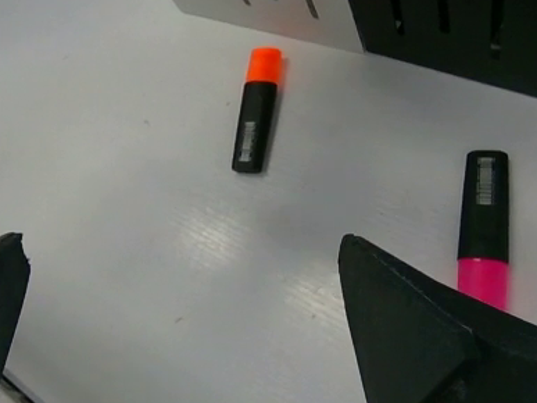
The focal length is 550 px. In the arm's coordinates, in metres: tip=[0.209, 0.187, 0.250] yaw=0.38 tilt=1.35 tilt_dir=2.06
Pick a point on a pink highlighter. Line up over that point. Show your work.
Pink highlighter: at (484, 229)
Spot straight below the gripper: (356, 357)
Offset right in the picture ≈ 0.086 m
Offset up in the picture ≈ 0.066 m
Picture right, in the arm's axes = (cos(yaw), sin(yaw)) = (cos(0.38), sin(0.38)) = (0.929, 0.371)
Picture up, in the arm's axes = (-sin(yaw), cos(yaw)) = (-0.371, 0.929)
Move = offset right × picture right + offset up × picture up = 0.086 × (0.929, 0.371) + 0.066 × (-0.371, 0.929) = (0.055, 0.093) m
New position = tip + move = (0.209, 0.187) + (0.055, 0.093) = (0.264, 0.280) m
Distance to move = √(0.055² + 0.093²) = 0.108 m
Already lined up (within 0.02 m)? 0.108 ≥ 0.02, so no
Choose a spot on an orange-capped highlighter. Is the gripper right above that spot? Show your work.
Orange-capped highlighter: at (265, 64)
Spot straight below the gripper: (356, 357)
Offset right in the picture ≈ -0.042 m
Offset up in the picture ≈ 0.224 m
Picture right, in the arm's axes = (cos(yaw), sin(yaw)) = (cos(0.38), sin(0.38)) = (0.929, 0.371)
Picture up, in the arm's axes = (-sin(yaw), cos(yaw)) = (-0.371, 0.929)
Move = offset right × picture right + offset up × picture up = -0.042 × (0.929, 0.371) + 0.224 × (-0.371, 0.929) = (-0.122, 0.193) m
New position = tip + move = (0.209, 0.187) + (-0.122, 0.193) = (0.087, 0.380) m
Distance to move = √((-0.122)² + 0.193²) = 0.228 m
Lined up (within 0.02 m)? 0.228 ≥ 0.02, so no
